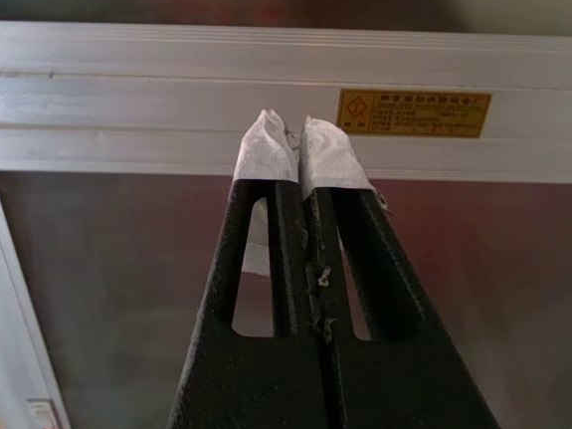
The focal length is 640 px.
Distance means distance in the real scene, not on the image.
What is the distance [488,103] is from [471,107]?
11 millimetres

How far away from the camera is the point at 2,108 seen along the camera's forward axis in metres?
0.384

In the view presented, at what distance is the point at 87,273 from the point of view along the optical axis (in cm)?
48.8

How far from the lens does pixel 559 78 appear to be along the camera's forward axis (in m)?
0.380

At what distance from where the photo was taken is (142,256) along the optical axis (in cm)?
47.5

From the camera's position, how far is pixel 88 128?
395mm

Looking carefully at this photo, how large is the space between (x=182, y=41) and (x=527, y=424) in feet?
1.672

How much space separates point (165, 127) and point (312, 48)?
0.344ft

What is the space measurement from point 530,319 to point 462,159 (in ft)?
0.623

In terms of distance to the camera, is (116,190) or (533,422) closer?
(116,190)

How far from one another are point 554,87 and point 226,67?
0.194 meters

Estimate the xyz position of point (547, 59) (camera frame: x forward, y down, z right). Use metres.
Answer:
(0.374, -0.090, 0.150)

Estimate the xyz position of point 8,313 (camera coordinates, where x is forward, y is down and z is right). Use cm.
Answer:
(51.7, 8.1, -23.0)

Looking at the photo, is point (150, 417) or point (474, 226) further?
point (150, 417)

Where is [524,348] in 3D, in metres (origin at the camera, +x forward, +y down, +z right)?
(0.564, 0.112, 0.200)

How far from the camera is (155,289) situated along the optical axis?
19.72 inches

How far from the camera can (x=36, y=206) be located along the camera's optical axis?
0.440 metres

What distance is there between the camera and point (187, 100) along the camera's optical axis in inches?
15.10

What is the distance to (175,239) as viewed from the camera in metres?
0.465

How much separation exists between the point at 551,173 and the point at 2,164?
361mm

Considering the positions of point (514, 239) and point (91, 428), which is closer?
point (514, 239)
